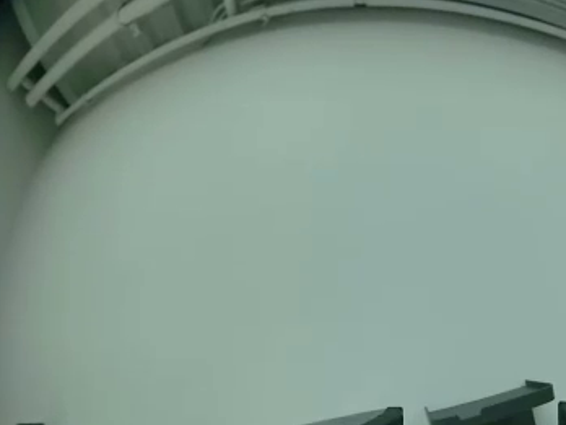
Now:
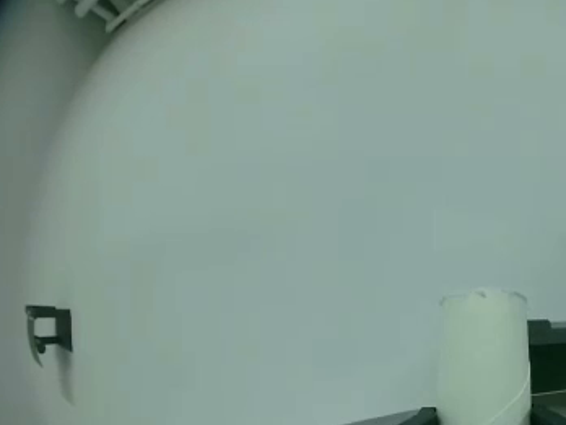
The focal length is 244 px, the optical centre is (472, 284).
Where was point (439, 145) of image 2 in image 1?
[367, 280]
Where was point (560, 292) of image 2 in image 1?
[479, 376]
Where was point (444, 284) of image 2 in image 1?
[389, 390]
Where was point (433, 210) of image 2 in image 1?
[370, 336]
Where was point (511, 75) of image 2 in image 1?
[417, 196]
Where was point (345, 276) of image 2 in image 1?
[315, 397]
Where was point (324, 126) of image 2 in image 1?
[273, 273]
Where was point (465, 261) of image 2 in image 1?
[401, 370]
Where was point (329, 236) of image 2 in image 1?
[297, 368]
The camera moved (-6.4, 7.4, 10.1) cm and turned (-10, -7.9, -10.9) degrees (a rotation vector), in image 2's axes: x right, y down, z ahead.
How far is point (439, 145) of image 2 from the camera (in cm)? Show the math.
In image 1: (367, 280)
Lens distortion: too large to triangulate
Depth by eye ≈ 28.2 cm
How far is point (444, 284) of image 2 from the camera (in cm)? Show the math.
In image 1: (389, 390)
Lens distortion: too large to triangulate
Depth by eye ≈ 26.9 cm
